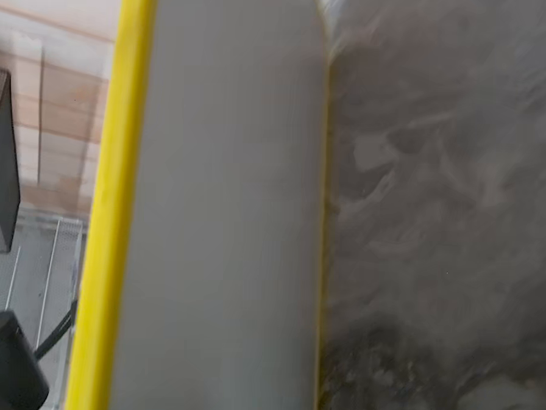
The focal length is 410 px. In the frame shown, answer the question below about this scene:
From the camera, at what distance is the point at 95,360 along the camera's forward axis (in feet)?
0.203

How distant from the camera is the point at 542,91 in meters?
0.170

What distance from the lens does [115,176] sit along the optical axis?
69mm

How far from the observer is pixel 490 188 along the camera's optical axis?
0.181 meters

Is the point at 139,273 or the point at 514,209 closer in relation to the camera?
the point at 139,273

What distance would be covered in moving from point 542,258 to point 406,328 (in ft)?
0.203

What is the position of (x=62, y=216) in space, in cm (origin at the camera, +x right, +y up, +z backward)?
(-43.9, -2.2, -77.4)

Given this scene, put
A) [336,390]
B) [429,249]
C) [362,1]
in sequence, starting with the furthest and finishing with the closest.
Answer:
[362,1], [336,390], [429,249]

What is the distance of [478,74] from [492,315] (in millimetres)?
88

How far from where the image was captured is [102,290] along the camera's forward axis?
6.5cm

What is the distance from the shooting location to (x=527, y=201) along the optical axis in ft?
0.553

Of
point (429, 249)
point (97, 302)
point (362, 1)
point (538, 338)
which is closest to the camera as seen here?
point (97, 302)

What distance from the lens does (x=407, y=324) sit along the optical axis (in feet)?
0.668

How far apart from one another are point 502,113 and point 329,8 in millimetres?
161

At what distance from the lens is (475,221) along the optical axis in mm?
184

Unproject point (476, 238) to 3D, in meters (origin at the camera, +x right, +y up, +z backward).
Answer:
(0.073, -0.012, -0.182)

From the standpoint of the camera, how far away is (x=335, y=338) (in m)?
0.245

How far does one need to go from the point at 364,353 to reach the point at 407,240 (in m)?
0.058

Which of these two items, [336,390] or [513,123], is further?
[336,390]

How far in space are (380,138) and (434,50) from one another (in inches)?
1.74

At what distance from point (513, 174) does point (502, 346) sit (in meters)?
0.056

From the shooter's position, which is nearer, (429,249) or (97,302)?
(97,302)

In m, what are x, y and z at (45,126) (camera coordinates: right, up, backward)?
(-0.359, 0.117, -0.581)
